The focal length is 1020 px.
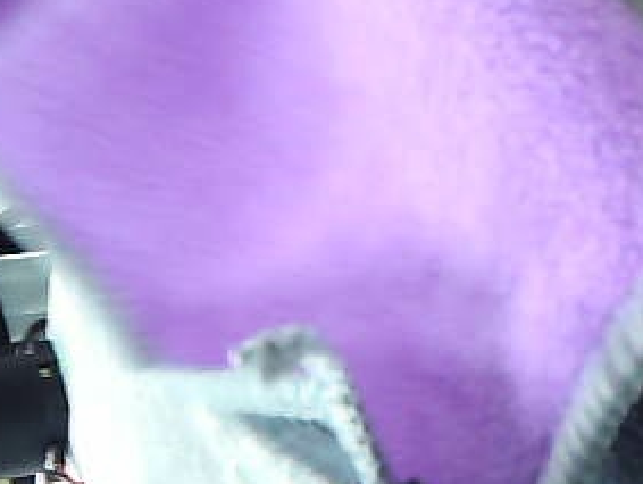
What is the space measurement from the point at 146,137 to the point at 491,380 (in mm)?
107

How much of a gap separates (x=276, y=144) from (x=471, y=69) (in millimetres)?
59

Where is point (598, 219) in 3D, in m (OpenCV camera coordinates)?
(0.032, -0.003, 0.116)

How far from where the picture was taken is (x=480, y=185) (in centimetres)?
14.1

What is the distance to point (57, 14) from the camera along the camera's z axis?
0.24 m

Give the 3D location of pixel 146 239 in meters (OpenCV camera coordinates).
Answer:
(-0.035, 0.000, 0.207)

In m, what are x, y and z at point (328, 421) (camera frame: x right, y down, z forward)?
(0.001, 0.022, 0.125)

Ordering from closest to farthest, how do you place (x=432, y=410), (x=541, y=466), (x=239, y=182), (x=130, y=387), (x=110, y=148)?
1. (x=541, y=466)
2. (x=432, y=410)
3. (x=239, y=182)
4. (x=110, y=148)
5. (x=130, y=387)

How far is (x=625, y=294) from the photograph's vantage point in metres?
0.11

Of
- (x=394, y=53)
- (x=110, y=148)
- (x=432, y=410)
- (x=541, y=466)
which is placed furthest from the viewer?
(x=110, y=148)

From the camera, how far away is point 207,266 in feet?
0.64

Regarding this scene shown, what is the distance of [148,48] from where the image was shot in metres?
0.22

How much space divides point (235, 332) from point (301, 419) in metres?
0.04

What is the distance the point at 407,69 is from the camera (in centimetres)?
15.7

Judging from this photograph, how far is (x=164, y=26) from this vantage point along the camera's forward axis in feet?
0.72

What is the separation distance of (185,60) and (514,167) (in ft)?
0.33

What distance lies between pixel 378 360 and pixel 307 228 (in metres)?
0.04

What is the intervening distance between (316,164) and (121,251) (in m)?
0.05

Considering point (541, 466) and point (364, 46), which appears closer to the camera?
point (541, 466)

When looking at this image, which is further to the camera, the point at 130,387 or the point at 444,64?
the point at 130,387

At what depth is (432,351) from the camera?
14.6cm

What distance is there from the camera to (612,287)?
111 millimetres
